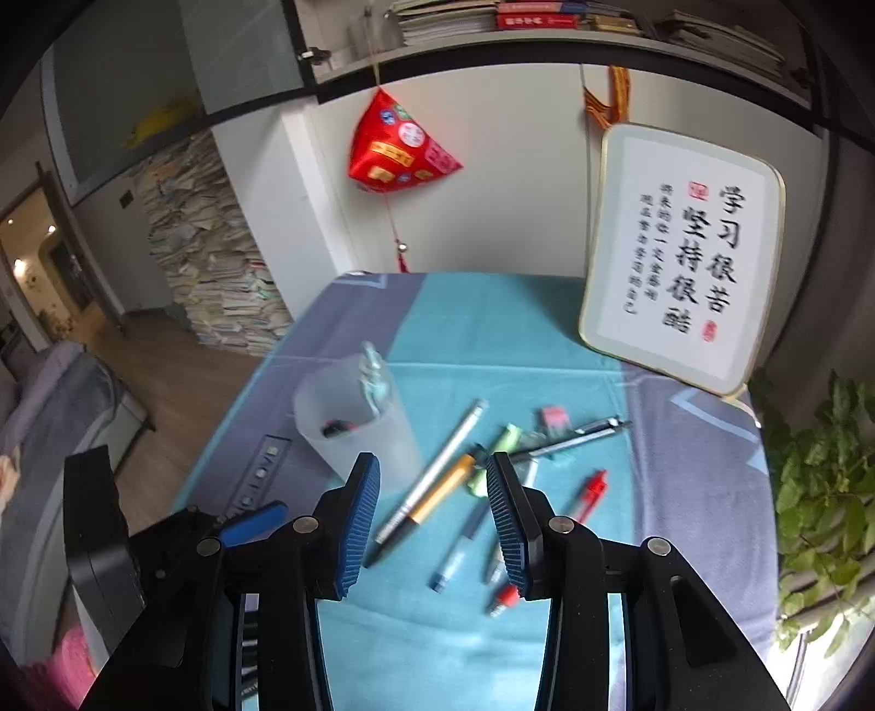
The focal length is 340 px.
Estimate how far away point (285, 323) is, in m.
1.080
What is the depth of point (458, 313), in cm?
40.6
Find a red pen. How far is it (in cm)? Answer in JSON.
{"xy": [594, 490], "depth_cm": 22.2}
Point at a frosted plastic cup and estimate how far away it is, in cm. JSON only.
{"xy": [329, 393], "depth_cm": 24.2}
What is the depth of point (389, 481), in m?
0.246
